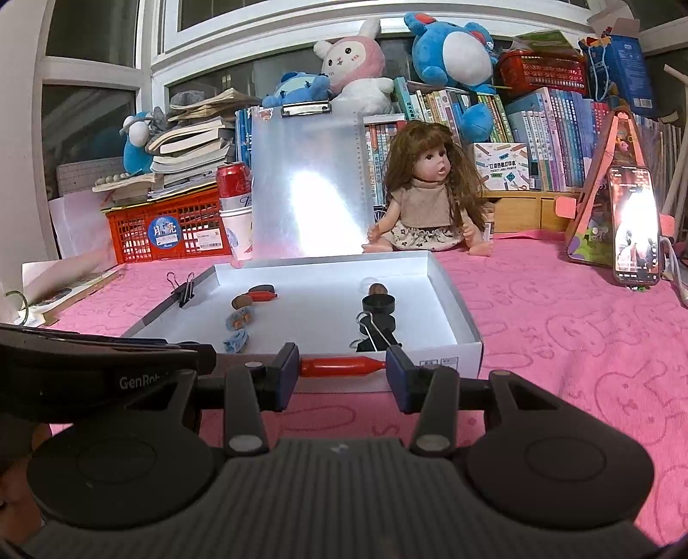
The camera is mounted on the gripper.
camera range to the spot at pixel (155, 207) = 650 millimetres
the spot at pixel (344, 126) / the spot at pixel (88, 323) distance = 567 millimetres
farther item, the spot at pixel (88, 323) vs the spot at pixel (344, 126) = the spot at pixel (344, 126)
depth to the spot at pixel (277, 345) = 284 millimetres
the spot at pixel (155, 207) → the spot at pixel (270, 134) length = 324 millimetres
distance camera to the spot at pixel (270, 134) = 585 millimetres
Euclidean the spot at pixel (365, 76)–the spot at pixel (277, 345) = 620 millimetres
